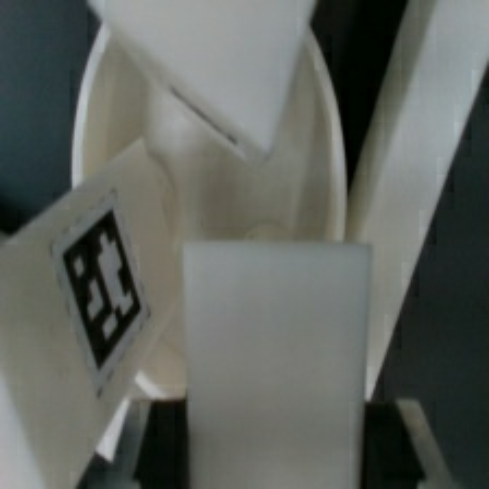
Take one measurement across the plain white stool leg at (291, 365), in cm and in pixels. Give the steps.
Real span ≈ 3.8 cm
Opposite edges: (188, 365), (363, 365)
Apparent span = 363 − 188 = 175 px
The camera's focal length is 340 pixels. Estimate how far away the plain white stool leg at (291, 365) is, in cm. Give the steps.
Distance = focal length × real span ÷ apparent span = 340 × 3.8 ÷ 175 = 7.4 cm
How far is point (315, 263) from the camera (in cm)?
7.2
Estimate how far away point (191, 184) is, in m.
0.14
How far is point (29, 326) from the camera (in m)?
0.08
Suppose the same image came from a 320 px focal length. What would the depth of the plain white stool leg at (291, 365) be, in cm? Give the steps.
Distance = focal length × real span ÷ apparent span = 320 × 3.8 ÷ 175 = 6.9 cm
